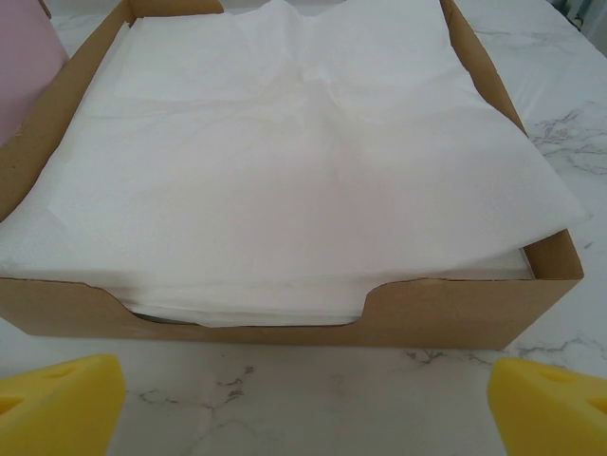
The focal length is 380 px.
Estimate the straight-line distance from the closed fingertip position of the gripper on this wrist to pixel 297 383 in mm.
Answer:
59

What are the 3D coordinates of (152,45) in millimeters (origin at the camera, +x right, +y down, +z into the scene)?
(-91, -111, 223)

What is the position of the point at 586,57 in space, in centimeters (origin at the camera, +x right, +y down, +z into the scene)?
(22.1, -13.5, 29.0)

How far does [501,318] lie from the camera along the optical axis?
5.11 inches

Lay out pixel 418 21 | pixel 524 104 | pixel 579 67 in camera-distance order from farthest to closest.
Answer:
pixel 579 67 > pixel 524 104 > pixel 418 21

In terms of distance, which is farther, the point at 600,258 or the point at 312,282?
the point at 600,258

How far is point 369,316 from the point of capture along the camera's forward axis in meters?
0.129

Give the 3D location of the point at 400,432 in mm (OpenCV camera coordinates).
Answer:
(35, 74, 136)

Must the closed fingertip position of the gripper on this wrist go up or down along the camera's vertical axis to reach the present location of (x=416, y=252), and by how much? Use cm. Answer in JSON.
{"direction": "up", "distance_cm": 2.8}

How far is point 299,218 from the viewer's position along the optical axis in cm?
14.0

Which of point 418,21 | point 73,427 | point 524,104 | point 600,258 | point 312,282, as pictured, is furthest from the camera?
point 524,104

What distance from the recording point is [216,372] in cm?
15.0

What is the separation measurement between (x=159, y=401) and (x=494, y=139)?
0.169 metres

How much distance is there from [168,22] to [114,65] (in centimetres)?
5.3

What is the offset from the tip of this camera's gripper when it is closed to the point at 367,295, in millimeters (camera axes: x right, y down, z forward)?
(19, -16, 22)

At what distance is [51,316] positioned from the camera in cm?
14.0

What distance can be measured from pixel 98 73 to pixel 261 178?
129mm

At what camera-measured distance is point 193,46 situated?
0.220 metres

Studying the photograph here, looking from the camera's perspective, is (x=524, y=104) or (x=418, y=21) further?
(x=524, y=104)

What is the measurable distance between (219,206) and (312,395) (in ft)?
0.266

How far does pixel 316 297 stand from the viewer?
0.130m

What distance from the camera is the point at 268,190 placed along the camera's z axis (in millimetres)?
148

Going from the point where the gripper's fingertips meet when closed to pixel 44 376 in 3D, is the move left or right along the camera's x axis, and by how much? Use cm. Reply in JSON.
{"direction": "left", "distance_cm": 5.5}

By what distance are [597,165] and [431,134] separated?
0.421 feet

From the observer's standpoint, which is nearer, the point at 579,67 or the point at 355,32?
the point at 355,32

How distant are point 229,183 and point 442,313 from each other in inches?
3.66

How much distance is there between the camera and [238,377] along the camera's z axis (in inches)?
5.86
